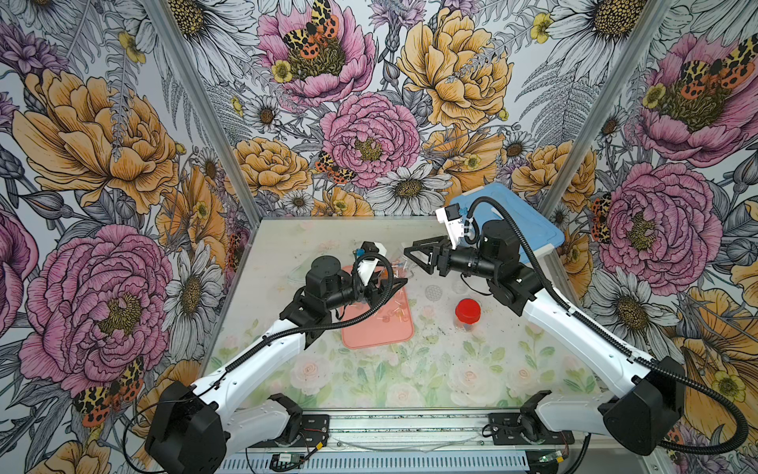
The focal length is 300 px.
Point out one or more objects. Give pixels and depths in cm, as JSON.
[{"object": "red lid candy jar", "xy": [468, 311], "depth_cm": 87.4}]
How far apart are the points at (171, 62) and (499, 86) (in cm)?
90.3
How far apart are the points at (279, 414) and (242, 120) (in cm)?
85.4
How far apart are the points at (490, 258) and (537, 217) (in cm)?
52.7
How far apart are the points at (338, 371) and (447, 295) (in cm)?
42.5
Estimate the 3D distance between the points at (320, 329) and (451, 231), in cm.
33.1
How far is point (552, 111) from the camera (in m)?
0.947
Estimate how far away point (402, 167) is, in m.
1.108
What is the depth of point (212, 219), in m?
0.971
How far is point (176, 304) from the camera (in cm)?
80.4
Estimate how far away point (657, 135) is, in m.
0.743
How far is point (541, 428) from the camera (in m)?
0.653
